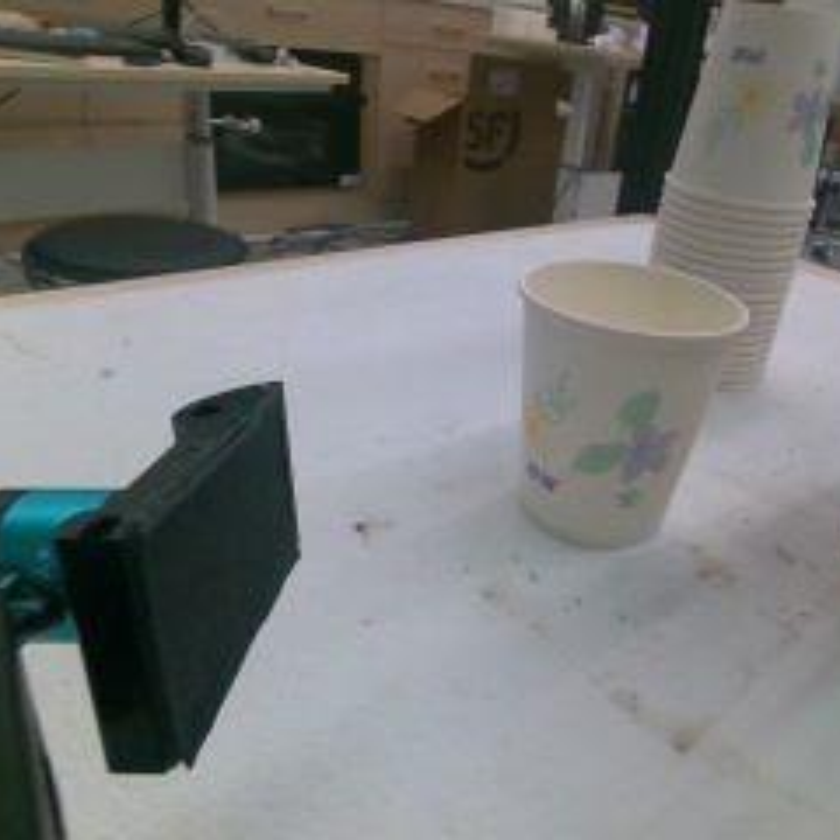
Question: Find the depth of the cup at (607, 299).
(1) 18.0 cm
(2) 27.4 cm
Answer: 2

Question: Tell me how wide the cup at (607, 299) is.
(1) 10.1 cm
(2) 1.8 cm
(3) 3.2 cm
(4) 5.7 cm
Answer: 4

Question: real length of the cup at (607, 299)?
(1) 15.5 cm
(2) 3.9 cm
(3) 9.8 cm
(4) 6.2 cm
Answer: 3

